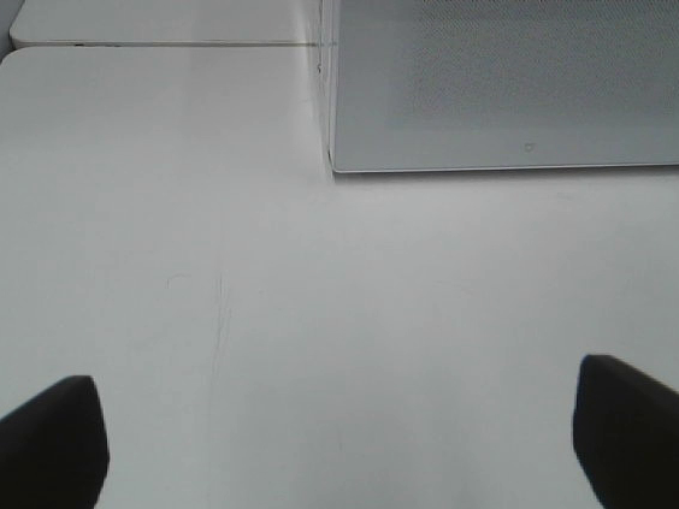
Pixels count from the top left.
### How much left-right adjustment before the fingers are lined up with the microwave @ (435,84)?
Right by 8 cm.

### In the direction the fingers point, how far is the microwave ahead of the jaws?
38 cm.

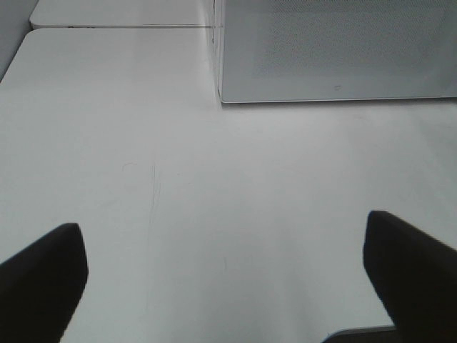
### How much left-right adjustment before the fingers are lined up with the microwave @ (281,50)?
Right by 8 cm.

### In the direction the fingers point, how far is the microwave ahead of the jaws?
38 cm.

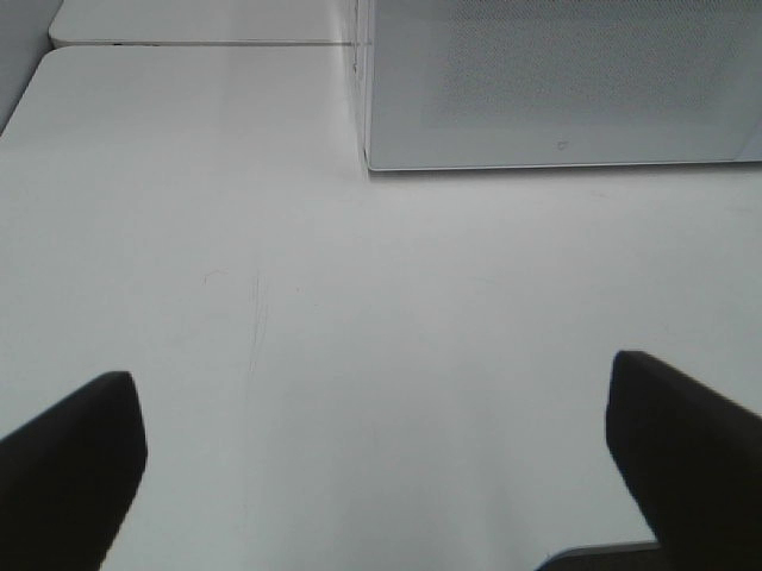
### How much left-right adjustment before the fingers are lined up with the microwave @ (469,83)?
Right by 8 cm.

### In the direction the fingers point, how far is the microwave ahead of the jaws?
38 cm.

